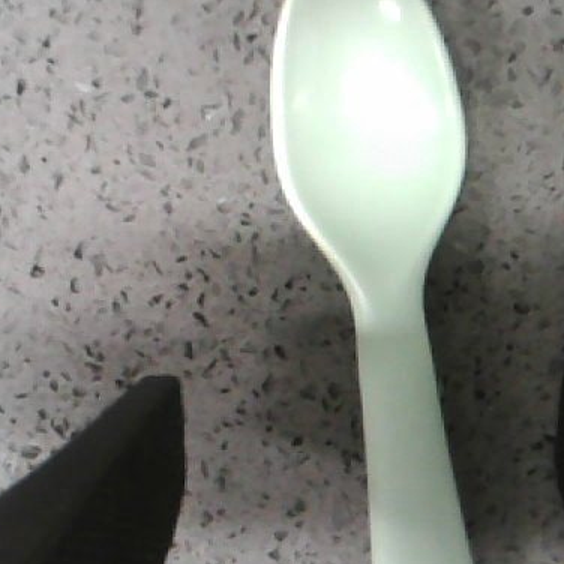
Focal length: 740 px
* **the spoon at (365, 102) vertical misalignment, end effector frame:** 5 centimeters up.
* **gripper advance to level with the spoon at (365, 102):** 2 centimeters.
